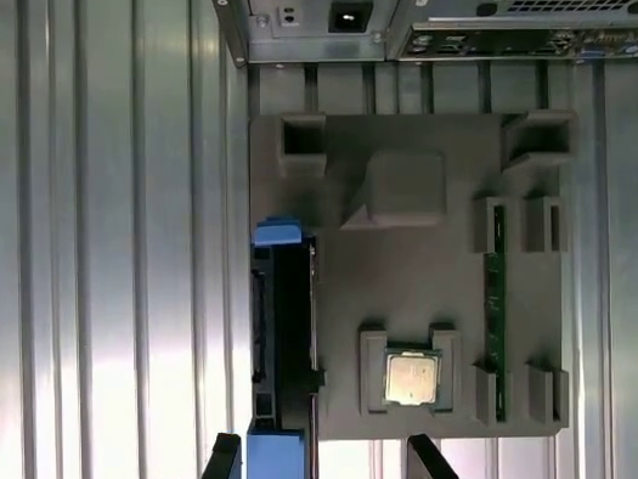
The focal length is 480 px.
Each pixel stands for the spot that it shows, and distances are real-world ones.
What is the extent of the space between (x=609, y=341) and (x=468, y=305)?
106mm

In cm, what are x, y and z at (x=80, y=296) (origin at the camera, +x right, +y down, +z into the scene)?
(-16.5, 3.9, 32.4)

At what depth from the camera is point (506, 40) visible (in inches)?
11.84

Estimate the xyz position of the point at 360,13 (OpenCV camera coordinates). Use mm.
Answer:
(25, -135, 292)

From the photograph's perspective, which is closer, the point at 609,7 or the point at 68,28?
the point at 609,7

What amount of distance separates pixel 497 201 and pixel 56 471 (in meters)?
0.35

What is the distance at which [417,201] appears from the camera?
185 millimetres

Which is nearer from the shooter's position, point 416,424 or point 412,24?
point 412,24

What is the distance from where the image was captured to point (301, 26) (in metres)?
0.30

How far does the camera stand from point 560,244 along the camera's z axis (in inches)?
12.06

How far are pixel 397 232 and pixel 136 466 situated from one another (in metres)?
0.24

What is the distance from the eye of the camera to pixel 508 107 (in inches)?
13.33

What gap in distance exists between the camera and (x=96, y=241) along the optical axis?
12.81 inches

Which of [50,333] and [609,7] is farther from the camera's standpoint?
[50,333]

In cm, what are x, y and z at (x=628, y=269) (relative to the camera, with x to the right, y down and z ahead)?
(21.5, 2.1, 33.8)

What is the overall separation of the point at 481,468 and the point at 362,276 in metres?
0.16

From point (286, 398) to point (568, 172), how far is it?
0.27m

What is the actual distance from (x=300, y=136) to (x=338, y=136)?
32mm

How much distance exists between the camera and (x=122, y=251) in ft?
1.07

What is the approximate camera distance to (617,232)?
0.34 m

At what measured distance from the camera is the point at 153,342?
32.4cm
